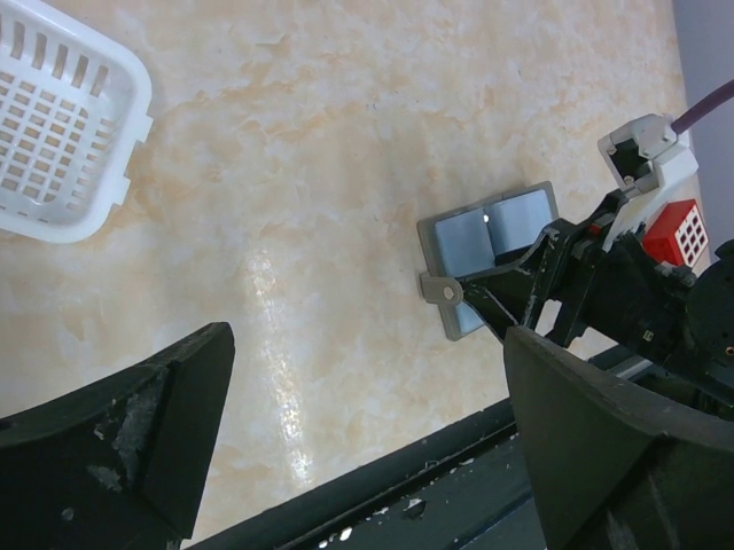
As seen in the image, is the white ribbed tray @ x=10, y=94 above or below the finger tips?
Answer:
above
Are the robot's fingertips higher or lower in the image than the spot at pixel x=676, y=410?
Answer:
higher
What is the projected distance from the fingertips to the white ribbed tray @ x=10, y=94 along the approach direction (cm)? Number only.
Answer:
15.0
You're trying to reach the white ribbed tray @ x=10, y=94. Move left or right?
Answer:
left
